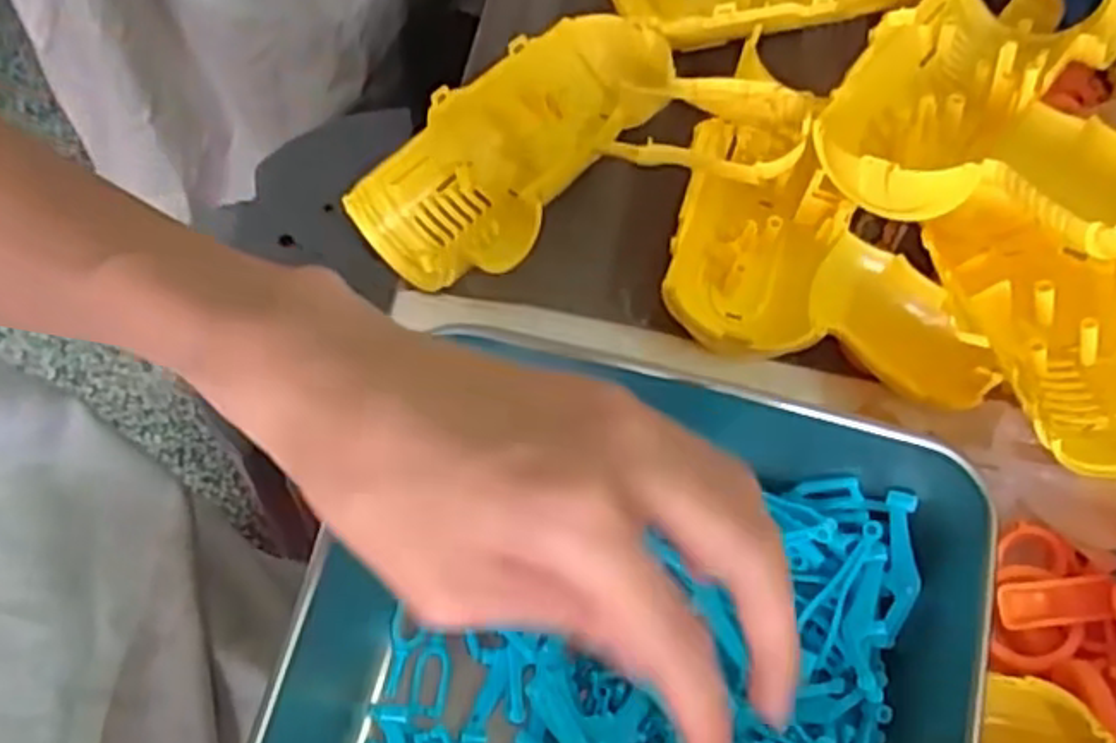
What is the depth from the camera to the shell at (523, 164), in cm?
37.3
